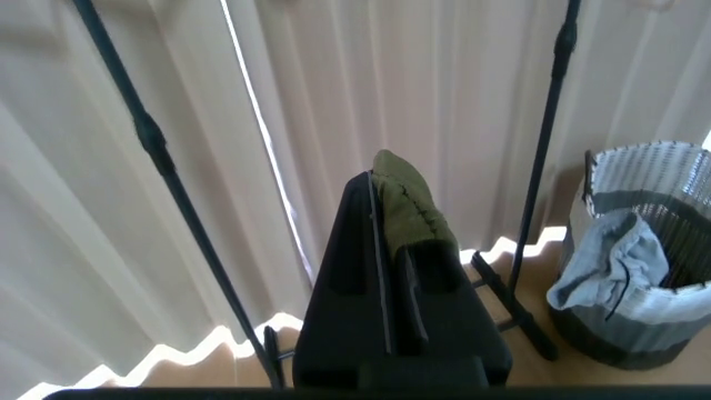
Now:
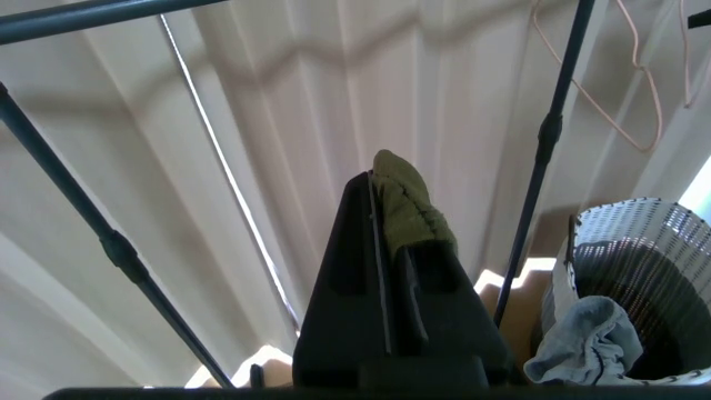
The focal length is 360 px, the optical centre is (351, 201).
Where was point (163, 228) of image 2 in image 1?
[184, 153]
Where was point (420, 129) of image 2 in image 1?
[436, 60]
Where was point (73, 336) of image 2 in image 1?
[88, 278]
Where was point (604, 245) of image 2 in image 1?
[621, 194]
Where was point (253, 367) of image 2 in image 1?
[268, 330]
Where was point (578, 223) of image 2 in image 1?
[594, 163]
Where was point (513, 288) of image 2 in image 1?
[528, 256]
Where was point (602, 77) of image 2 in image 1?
[614, 13]
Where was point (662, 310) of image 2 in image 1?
[682, 259]
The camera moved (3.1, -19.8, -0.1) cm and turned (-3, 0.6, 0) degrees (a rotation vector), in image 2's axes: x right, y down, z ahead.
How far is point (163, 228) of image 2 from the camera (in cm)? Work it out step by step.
Match in image 1: (184, 153)
Lens distortion: small
Without the rotation = (184, 153) rotated by (3, -0.6, 0) degrees = (178, 133)
Parallax in y = 133 - 228 = -95 px
Pixels from centre = 133 - 201 = -68 px
Depth = (focal length * move down - pixels from centre * move ahead) / parallax = (360 * (-19.8) - (-68) * (-0.1)) / (-95) = (-7128 - 6.8) / (-95) = -7134.8 / (-95) = 75.1 cm
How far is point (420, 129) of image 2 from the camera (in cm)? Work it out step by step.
Match in image 1: (436, 60)
Lens distortion: small
Without the rotation = (436, 60) rotated by (3, -0.6, 0) degrees = (434, 38)
Parallax in y = 38 - 129 = -91 px
Pixels from centre = 38 - 201 = -163 px
Depth = (focal length * move down - pixels from centre * move ahead) / parallax = (360 * (-19.8) - (-163) * (-0.1)) / (-91) = (-7128 - 16.3) / (-91) = -7144.3 / (-91) = 78.5 cm
